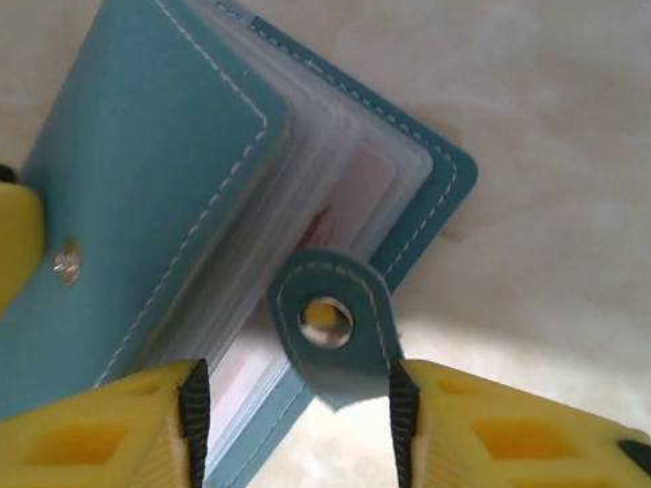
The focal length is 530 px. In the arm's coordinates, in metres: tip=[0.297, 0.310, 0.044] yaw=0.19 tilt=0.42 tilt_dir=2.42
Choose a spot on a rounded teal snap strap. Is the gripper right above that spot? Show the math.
Rounded teal snap strap: pixel (330, 321)
Where the gripper would land: (311, 364)
Error right in the image ≈ 0.004 m
Error up in the image ≈ 0.010 m
Image right, in the arm's axes = (cos(yaw), sin(yaw)) = (cos(0.19), sin(0.19)) = (0.982, 0.189)
Image up, in the arm's axes = (-sin(yaw), cos(yaw)) = (-0.189, 0.982)
Move = error right × image right + error up × image up = 0.004 × (0.982, 0.189) + 0.010 × (-0.189, 0.982) = (0.002, 0.011) m
Goal = tip + move = (0.297, 0.310) + (0.002, 0.011) = (0.299, 0.321) m
Distance to move = √(0.002² + 0.011²) = 0.011 m
Lined up (within 0.02 m)? 0.011 < 0.02, so yes
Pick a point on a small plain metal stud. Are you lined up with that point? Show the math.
Small plain metal stud: pixel (68, 258)
Where the gripper would land: (311, 364)
Error right in the image ≈ -0.047 m
Error up in the image ≈ 0.020 m
Image right, in the arm's axes = (cos(yaw), sin(yaw)) = (cos(0.19), sin(0.19)) = (0.982, 0.189)
Image up, in the arm's axes = (-sin(yaw), cos(yaw)) = (-0.189, 0.982)
Move = error right × image right + error up × image up = -0.047 × (0.982, 0.189) + 0.020 × (-0.189, 0.982) = (-0.050, 0.011) m
Goal = tip + move = (0.297, 0.310) + (-0.050, 0.011) = (0.247, 0.321) m
Distance to move = √((-0.050)² + 0.011²) = 0.051 m
Lined up (within 0.02 m)? 0.051 ≥ 0.02, so no
